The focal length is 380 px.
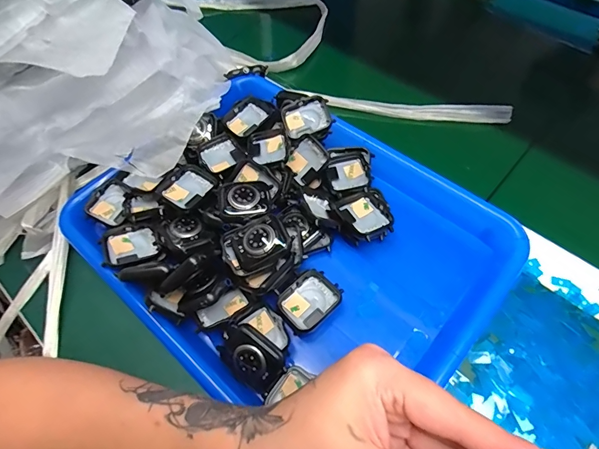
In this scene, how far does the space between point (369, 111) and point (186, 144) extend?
0.200 m

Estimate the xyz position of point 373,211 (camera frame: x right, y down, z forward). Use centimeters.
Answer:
(6.3, -1.1, 32.7)

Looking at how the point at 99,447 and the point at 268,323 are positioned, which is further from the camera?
the point at 268,323

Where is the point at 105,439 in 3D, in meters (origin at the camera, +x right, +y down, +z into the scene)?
(-0.107, 0.118, 0.211)

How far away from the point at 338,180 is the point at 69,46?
24.3 cm

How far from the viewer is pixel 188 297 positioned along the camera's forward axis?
0.285 meters

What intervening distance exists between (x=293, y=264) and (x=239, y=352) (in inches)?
2.87

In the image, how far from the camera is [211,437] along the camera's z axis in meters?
0.194

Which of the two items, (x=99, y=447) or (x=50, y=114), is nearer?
(x=99, y=447)

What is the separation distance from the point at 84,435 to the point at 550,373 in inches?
12.03

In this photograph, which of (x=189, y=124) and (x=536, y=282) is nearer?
(x=536, y=282)

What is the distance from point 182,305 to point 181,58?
0.815 ft

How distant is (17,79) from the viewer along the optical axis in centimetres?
29.1

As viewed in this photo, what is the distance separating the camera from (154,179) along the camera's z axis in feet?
1.118

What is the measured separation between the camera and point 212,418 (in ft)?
0.655

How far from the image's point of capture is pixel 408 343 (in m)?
0.291

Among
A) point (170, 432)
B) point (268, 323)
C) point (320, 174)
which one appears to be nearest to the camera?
point (170, 432)

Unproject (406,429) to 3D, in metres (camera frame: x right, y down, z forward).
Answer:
(0.055, 0.105, 0.197)

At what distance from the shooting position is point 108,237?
31.9 cm

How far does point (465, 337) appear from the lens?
26.5cm

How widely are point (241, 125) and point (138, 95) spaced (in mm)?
100

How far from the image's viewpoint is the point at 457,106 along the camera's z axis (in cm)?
40.9

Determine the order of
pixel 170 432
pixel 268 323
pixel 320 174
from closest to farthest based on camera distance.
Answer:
pixel 170 432, pixel 268 323, pixel 320 174
